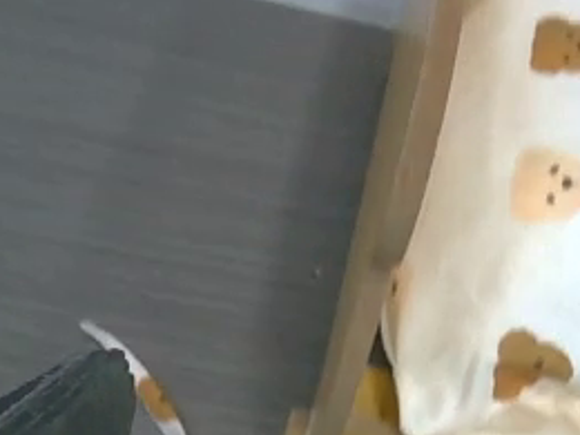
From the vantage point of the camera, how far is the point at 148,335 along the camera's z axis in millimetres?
472

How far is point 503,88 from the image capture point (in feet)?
1.293

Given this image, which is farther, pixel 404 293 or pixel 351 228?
pixel 351 228

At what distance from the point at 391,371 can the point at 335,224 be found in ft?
0.623

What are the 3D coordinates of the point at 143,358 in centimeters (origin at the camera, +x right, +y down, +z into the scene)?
(-7.5, 7.4, 46.4)

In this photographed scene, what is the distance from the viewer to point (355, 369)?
0.301m

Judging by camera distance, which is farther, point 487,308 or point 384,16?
point 384,16

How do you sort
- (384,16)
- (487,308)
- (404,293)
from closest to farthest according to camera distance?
(487,308) → (404,293) → (384,16)

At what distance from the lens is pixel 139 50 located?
60.1 cm

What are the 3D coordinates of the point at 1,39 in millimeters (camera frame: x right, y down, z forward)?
(-184, -114, 595)

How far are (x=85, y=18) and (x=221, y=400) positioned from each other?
0.296 m

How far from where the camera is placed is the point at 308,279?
1.648ft

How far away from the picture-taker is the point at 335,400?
0.320 meters

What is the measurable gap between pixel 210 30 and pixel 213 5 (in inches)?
1.00

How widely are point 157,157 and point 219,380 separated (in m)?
0.154

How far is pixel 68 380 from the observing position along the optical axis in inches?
5.13

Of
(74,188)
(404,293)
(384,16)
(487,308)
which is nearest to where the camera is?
(487,308)

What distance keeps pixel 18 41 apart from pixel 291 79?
177mm

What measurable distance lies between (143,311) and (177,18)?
0.773ft

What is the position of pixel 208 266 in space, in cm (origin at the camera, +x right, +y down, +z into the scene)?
(-4.5, 2.8, 50.2)

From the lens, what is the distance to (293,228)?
0.524m

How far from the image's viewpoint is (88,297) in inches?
19.01

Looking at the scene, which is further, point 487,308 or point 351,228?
point 351,228
